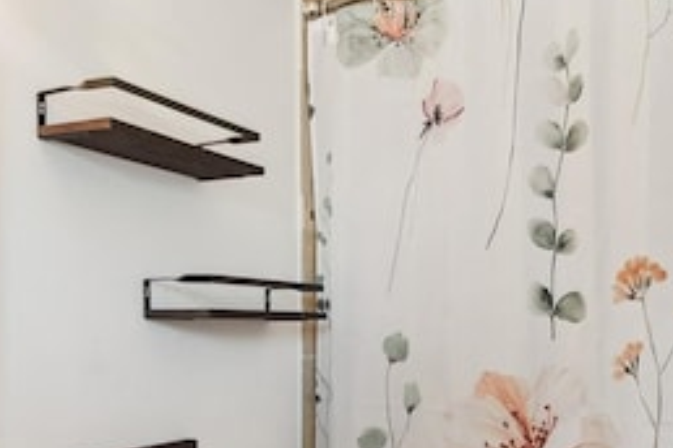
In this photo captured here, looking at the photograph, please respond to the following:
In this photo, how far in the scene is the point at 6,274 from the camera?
1.26m

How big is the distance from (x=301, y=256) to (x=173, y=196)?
454 millimetres

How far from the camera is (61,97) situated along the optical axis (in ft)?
4.45

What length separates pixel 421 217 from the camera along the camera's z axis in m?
1.79

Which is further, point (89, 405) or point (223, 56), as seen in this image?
point (223, 56)

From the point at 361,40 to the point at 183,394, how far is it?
0.91m

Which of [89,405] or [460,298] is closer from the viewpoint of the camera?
[89,405]

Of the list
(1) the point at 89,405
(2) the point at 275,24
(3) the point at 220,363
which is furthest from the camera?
(2) the point at 275,24

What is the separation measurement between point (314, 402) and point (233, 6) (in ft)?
2.99

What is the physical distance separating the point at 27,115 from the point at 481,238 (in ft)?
2.94

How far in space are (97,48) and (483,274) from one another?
856 mm

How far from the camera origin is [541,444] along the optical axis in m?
1.58

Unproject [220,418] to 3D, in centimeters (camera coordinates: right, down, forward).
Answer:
(-24, 41, 164)

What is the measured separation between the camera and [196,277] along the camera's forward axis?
5.02 feet

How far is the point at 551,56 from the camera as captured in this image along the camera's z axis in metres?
1.68

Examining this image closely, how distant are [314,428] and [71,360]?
731 millimetres

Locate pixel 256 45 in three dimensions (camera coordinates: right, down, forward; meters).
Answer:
(-0.17, -0.39, 1.87)

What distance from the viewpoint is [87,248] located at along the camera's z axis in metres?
1.39

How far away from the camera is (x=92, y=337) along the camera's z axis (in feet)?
4.51

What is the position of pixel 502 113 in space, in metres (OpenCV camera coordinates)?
(0.36, -0.23, 1.71)

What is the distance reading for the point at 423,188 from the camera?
1.79 m

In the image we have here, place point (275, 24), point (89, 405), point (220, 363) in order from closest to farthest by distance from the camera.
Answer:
point (89, 405)
point (220, 363)
point (275, 24)
